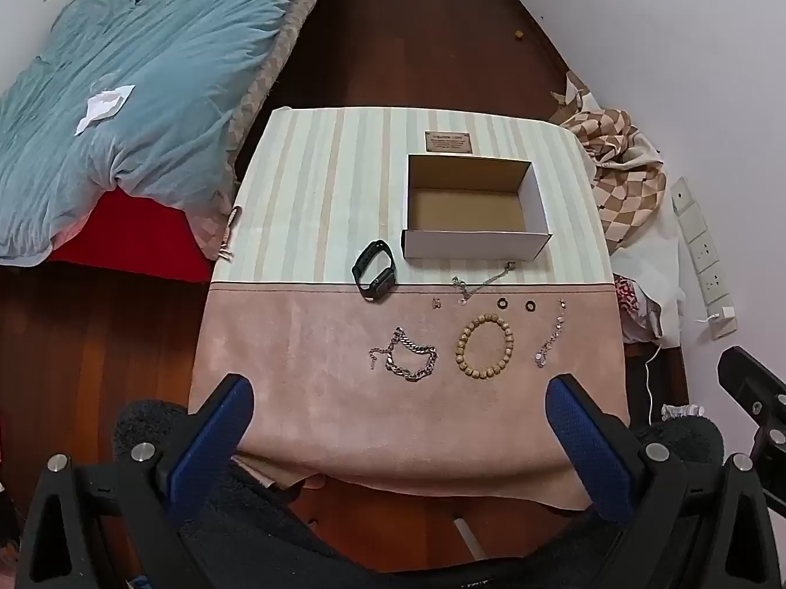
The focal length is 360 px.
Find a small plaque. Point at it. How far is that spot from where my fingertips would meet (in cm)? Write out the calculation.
Where the fingertips would meet: pixel (396, 365), depth ≈ 13.1 cm
Small plaque: pixel (449, 142), depth ≈ 56.3 cm
Forward = object depth − fingertip depth = 56.3 − 13.1 = 43.2 cm
Right of the fingertips ≈ 8.7 cm
Down from the fingertips ≈ -25.3 cm
Total distance = √(forward² + right² + down²) = √(43.2² + 8.7² + (-25.3)²) = 50.8 cm
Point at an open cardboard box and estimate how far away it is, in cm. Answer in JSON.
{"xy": [476, 239], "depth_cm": 41.9}
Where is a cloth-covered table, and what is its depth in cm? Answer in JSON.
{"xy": [308, 390], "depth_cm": 39.6}
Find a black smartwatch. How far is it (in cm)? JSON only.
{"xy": [374, 270], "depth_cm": 46.3}
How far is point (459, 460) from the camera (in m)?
0.361
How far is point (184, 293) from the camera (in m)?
0.922
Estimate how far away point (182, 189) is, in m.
0.476
